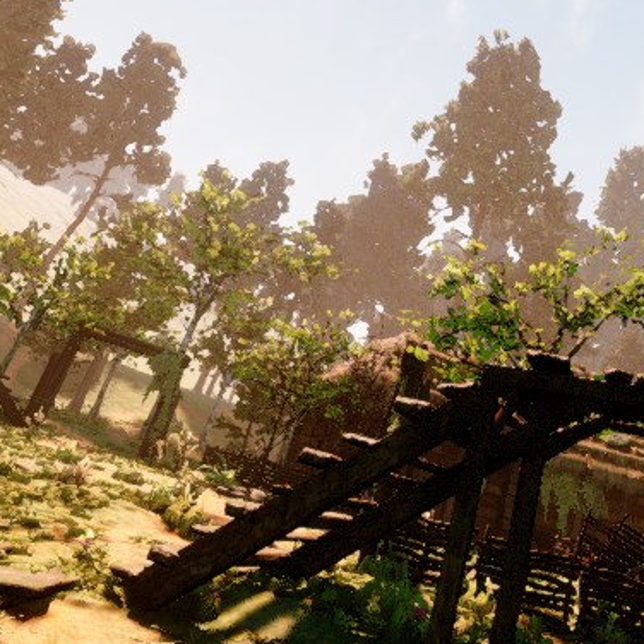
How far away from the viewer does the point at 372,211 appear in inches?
2687

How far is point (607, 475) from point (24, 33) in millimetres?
52390

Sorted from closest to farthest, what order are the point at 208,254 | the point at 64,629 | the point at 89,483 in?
the point at 64,629 → the point at 89,483 → the point at 208,254

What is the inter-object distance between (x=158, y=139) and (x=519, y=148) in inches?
1527

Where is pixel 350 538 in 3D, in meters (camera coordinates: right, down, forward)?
(0.31, 1.97, 5.24)

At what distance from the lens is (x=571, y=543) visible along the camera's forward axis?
1672cm

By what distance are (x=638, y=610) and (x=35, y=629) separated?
719 centimetres

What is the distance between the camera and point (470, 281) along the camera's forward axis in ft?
24.8

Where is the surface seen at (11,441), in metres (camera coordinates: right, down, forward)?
(-5.97, 2.26, 12.16)

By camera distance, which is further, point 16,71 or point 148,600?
point 16,71

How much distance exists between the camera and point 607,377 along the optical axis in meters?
3.11

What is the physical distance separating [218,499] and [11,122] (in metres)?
47.9

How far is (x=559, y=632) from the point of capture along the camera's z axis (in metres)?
7.35

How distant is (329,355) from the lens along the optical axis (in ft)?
55.4

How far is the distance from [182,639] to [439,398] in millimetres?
14408

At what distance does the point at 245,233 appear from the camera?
24.3 m

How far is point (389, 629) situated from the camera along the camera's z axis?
446 cm

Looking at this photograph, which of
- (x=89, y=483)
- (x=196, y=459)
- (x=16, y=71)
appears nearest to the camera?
(x=89, y=483)

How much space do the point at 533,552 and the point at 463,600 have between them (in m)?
1.29

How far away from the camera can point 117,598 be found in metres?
4.52

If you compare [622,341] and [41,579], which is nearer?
[41,579]

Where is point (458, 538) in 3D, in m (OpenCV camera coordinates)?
(0.84, 1.29, 3.32)

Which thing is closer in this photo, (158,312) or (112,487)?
(112,487)
